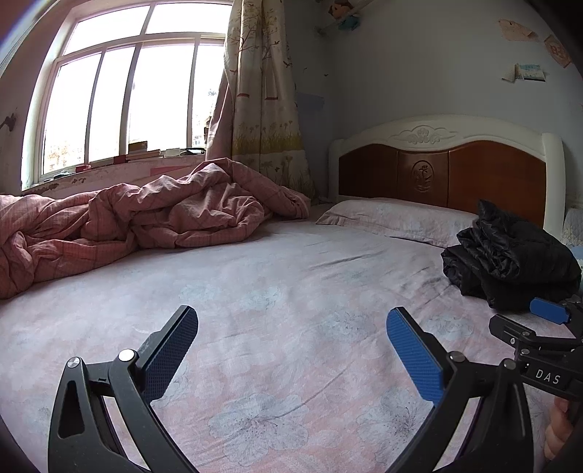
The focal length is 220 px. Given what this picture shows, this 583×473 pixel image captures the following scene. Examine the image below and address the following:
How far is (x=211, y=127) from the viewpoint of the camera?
1.048 metres

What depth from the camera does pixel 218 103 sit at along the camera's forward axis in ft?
3.310

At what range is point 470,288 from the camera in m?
0.280

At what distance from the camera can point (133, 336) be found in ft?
0.757

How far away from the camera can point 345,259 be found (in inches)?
20.07

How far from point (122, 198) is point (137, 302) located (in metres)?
0.386

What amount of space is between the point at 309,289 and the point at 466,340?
26.7 centimetres

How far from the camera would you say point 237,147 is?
3.555 feet

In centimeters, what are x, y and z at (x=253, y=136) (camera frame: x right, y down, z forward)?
(-20.0, -58.9, 113.7)

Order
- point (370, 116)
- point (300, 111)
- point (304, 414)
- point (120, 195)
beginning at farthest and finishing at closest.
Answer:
point (300, 111) → point (370, 116) → point (120, 195) → point (304, 414)

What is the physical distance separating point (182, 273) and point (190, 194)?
35.1cm

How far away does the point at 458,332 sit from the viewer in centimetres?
21.3

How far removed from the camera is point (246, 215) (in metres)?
0.714

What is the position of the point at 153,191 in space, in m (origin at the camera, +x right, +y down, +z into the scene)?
(-0.426, -0.161, 0.600)

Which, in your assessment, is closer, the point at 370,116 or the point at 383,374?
the point at 383,374

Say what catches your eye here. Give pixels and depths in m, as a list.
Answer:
- rumpled pink quilt (138, 219): 0.582 m
- bed (277, 291): 0.377 m

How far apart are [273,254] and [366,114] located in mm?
1184

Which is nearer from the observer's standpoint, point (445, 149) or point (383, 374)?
point (383, 374)
